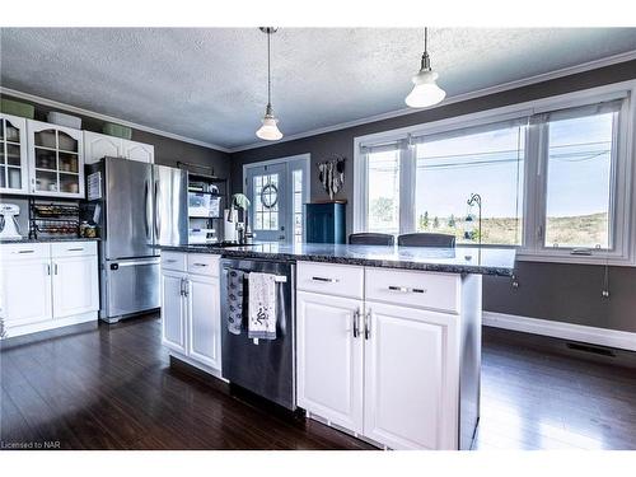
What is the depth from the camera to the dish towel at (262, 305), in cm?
171.0
